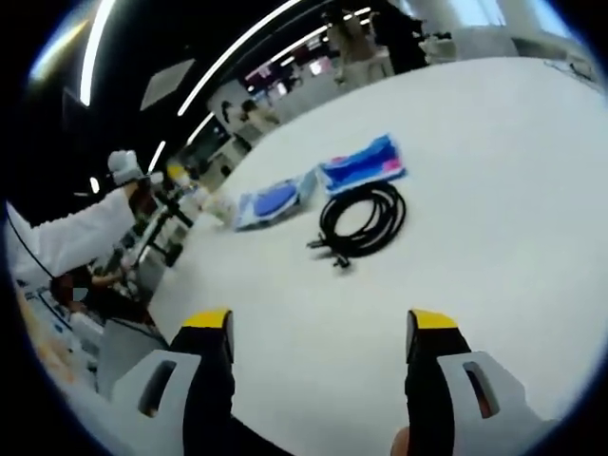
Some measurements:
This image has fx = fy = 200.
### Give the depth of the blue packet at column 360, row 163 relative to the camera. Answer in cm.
About 30.3 centimeters

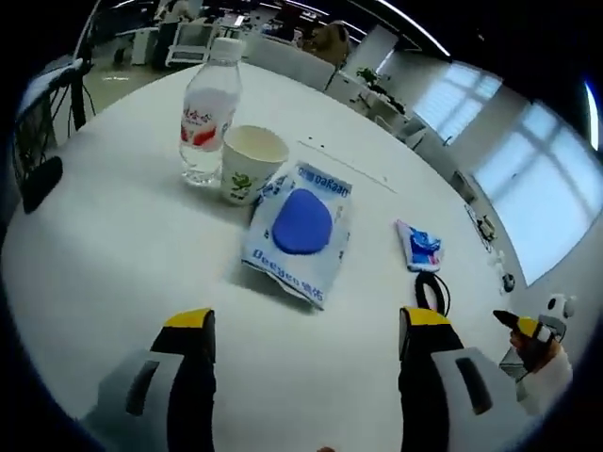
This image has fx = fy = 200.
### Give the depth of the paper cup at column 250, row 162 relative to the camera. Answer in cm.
About 17.8 centimeters

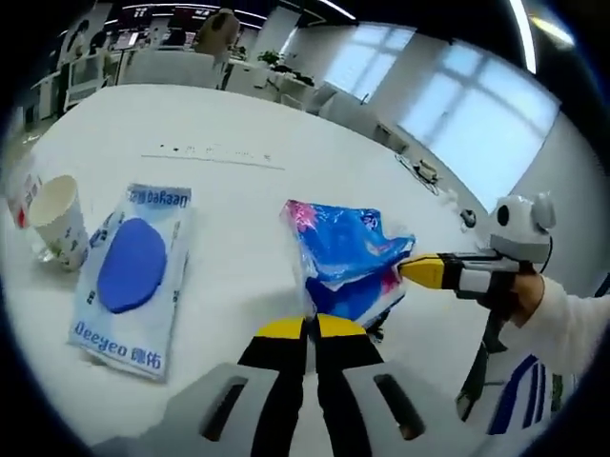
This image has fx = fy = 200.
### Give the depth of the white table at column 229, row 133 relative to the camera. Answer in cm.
About 41.5 centimeters

